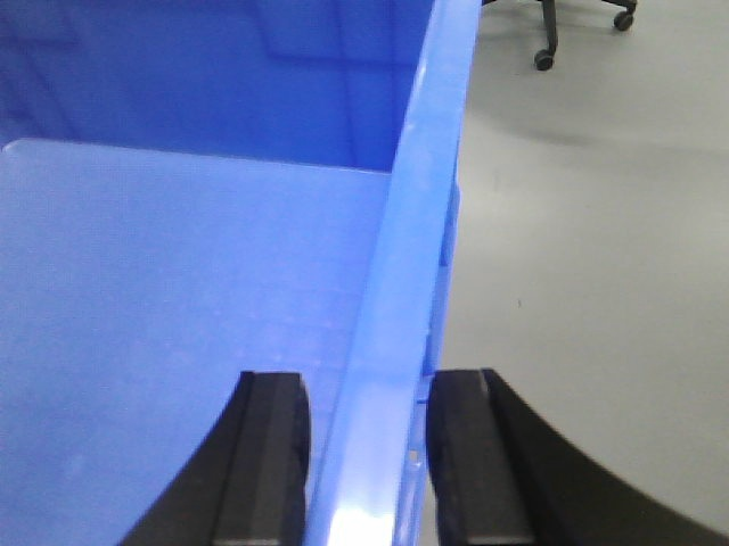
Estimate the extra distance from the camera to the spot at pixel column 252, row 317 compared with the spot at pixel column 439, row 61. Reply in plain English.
Around 12.2cm deeper.

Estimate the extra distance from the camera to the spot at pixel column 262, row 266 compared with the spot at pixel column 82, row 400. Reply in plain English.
Around 5.0cm deeper.

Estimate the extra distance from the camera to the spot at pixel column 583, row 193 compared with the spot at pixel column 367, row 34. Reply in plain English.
Around 96.0cm deeper.

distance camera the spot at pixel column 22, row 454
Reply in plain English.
Maybe 27.6cm.

